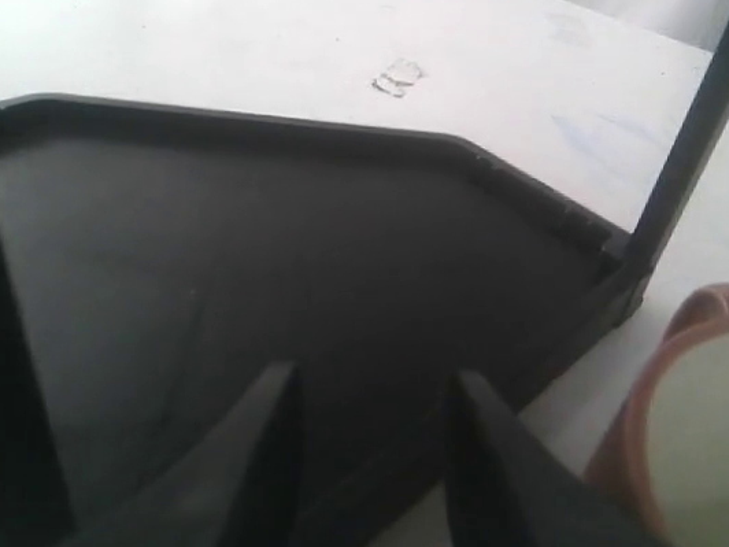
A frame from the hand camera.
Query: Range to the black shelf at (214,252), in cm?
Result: 25.7 cm.
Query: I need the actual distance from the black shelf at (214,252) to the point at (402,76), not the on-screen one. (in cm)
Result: Somewhere around 20.4 cm.
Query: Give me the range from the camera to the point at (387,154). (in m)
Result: That's 0.321 m.
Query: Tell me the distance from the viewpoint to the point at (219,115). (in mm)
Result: Depth: 327 mm.
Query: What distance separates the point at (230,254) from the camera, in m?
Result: Roughly 0.257 m from the viewpoint.
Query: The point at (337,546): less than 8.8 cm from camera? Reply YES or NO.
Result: NO.
